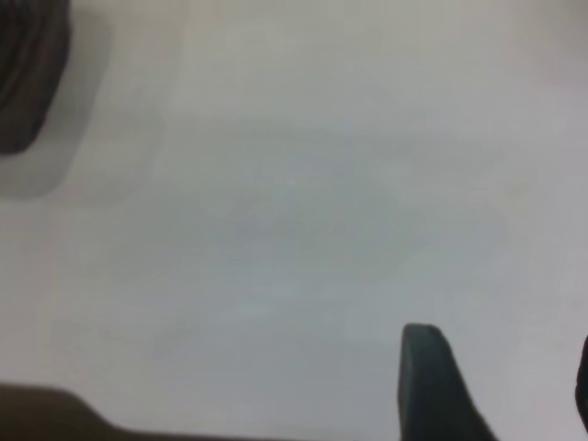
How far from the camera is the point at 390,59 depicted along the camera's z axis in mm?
550

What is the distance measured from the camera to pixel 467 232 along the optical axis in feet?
1.581

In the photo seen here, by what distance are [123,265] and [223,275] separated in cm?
8.1

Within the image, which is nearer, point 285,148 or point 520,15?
point 285,148

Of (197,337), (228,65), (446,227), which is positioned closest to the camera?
(197,337)

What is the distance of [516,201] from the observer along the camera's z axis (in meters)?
0.496

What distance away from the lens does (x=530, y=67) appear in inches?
21.85

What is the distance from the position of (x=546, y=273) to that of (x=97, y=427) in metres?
0.372

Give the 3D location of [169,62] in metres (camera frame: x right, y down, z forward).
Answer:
(-0.113, -0.154, 0.531)

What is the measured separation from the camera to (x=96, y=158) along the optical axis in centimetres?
48.8

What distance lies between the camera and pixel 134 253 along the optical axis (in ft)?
1.498

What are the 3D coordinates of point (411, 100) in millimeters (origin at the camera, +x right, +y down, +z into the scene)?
(116, -118, 532)

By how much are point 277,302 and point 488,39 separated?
1.133ft

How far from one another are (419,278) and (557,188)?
0.157 metres

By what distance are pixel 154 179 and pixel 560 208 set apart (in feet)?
1.167

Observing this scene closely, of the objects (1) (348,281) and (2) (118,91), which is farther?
(2) (118,91)

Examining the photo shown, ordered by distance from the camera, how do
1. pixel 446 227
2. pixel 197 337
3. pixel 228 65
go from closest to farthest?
1. pixel 197 337
2. pixel 446 227
3. pixel 228 65

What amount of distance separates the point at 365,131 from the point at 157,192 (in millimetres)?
195

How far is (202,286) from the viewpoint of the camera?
0.449m

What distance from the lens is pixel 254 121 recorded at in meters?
0.513

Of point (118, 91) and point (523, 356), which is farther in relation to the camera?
point (118, 91)

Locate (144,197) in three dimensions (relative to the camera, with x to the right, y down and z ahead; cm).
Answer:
(-12.3, -2.4, 47.7)

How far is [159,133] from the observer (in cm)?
50.1
